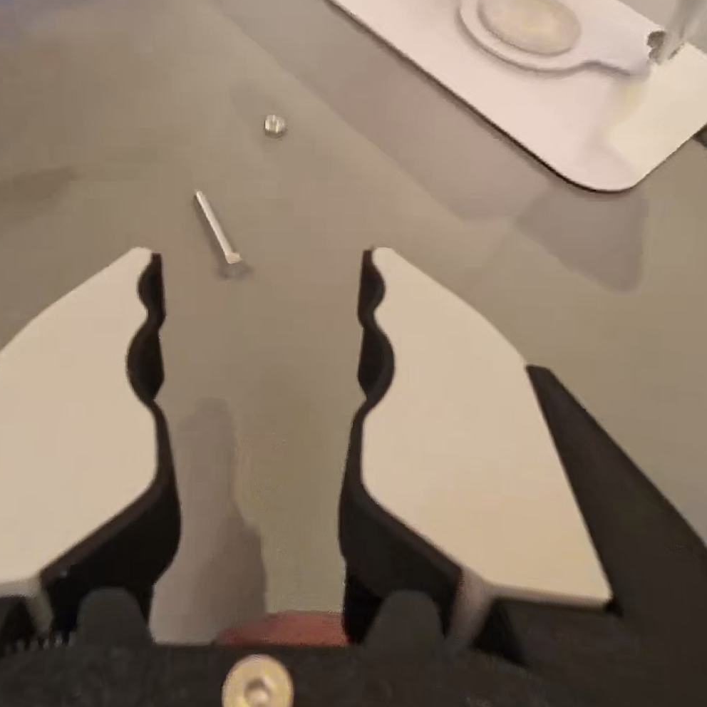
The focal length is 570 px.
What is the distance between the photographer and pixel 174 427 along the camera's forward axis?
20.5 cm

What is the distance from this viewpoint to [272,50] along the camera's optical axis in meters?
0.304

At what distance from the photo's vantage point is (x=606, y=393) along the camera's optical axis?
0.257 metres

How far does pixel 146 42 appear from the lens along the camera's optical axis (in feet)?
0.936

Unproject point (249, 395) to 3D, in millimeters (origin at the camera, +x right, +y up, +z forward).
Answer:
(-42, -14, 217)

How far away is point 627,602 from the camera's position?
6.9 centimetres

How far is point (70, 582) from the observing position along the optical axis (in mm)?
62

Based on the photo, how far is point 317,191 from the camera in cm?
26.8

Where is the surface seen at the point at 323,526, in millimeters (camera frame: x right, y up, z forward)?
(-13, -57, 205)

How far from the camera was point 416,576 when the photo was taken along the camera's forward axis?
0.239 ft

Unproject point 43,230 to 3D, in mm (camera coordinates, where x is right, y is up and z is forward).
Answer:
(-133, 53, 223)

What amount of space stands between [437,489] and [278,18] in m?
0.328

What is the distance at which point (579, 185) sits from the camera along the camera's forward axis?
30.8cm
